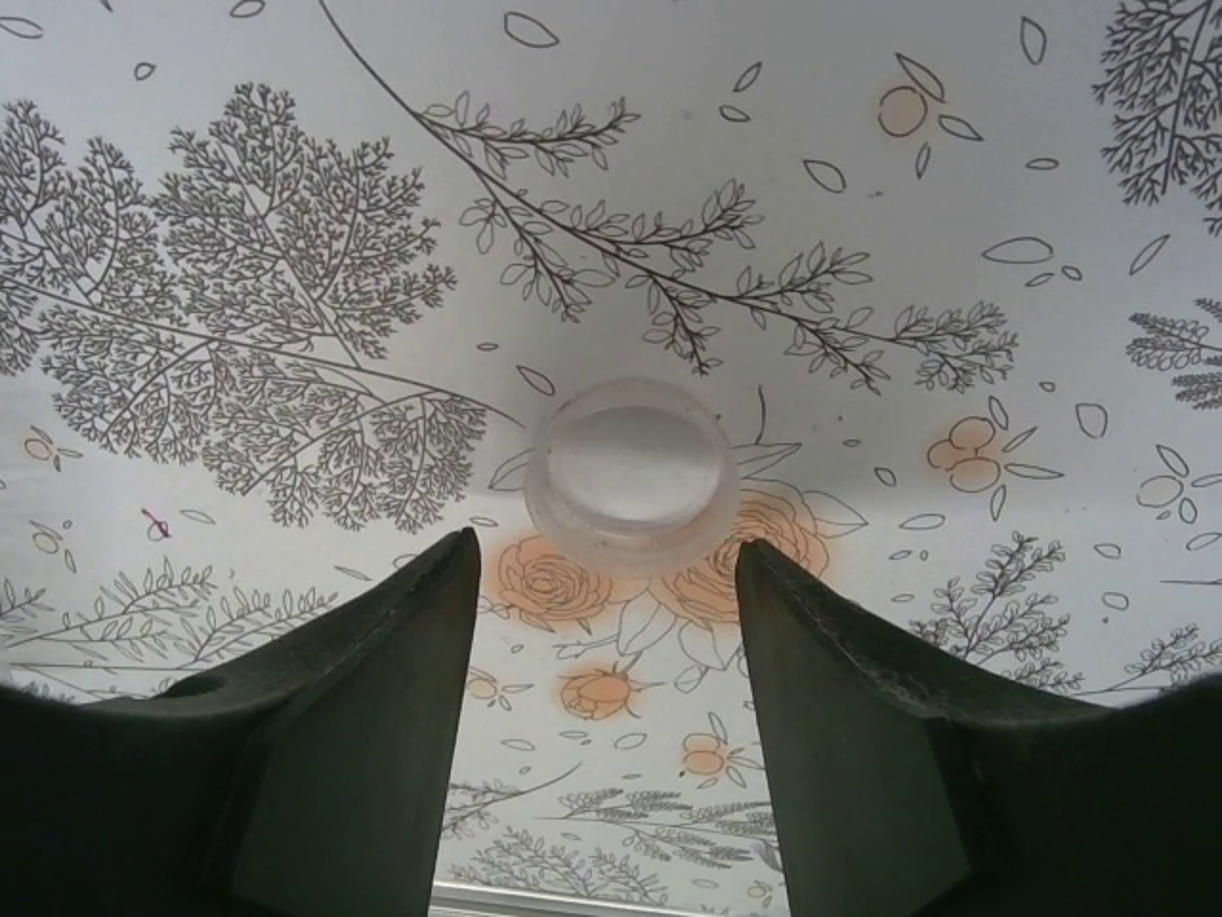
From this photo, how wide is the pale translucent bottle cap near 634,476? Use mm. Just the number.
45
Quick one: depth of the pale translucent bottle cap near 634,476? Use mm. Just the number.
156
